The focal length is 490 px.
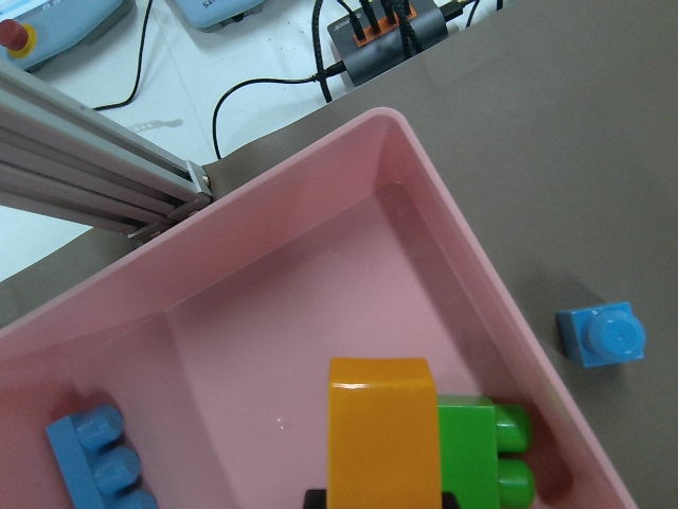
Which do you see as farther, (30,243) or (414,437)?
(30,243)

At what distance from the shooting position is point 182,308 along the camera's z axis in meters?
0.365

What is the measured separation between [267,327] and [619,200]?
0.248 meters

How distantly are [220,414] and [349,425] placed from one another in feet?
0.802

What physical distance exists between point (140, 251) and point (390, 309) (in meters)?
0.162

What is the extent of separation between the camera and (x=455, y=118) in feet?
1.116

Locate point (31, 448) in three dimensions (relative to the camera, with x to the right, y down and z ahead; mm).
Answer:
(-210, 133, 332)

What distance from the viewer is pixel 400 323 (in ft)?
1.083

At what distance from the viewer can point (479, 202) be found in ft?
1.085

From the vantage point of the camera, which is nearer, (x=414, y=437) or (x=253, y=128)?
(x=414, y=437)

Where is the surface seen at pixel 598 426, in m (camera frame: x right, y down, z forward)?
(0.159, 0.107, 0.301)

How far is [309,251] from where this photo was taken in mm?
349

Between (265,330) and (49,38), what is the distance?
16.10 inches

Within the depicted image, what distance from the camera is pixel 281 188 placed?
269 millimetres

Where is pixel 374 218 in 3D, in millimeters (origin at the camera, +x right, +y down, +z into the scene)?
(24, -24, 342)

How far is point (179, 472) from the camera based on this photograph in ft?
1.154

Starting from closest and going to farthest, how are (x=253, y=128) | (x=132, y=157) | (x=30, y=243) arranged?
(x=132, y=157), (x=253, y=128), (x=30, y=243)

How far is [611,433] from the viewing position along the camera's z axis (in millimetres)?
299

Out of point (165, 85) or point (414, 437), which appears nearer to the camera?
point (414, 437)

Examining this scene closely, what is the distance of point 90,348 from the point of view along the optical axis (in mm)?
369

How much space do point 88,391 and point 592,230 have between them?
0.379m

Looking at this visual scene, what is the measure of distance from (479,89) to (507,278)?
0.431 ft

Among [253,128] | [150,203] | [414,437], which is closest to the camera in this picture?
[414,437]
